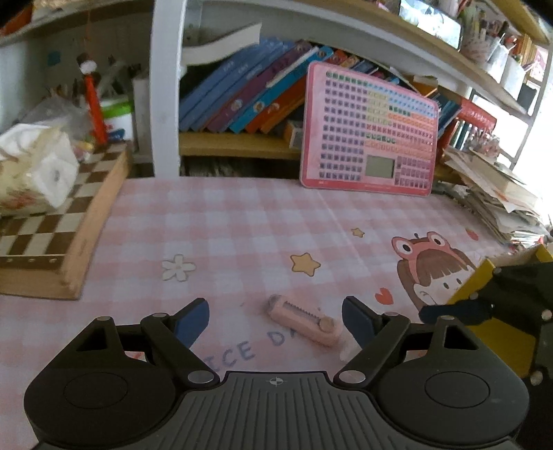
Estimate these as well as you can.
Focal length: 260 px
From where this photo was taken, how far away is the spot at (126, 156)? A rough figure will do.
approximately 35 cm
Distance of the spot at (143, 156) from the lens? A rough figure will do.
approximately 40 cm
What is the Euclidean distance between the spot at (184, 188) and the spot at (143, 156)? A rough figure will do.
approximately 13 cm
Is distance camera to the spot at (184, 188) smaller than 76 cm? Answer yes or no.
yes
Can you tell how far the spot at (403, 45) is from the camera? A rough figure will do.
approximately 39 cm
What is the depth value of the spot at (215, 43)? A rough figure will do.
approximately 28 cm
